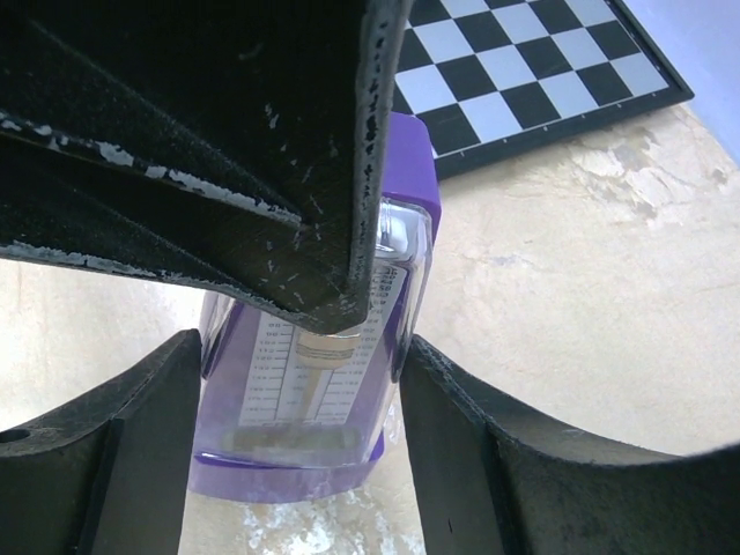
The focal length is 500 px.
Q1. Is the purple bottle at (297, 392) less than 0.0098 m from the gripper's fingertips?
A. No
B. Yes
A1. A

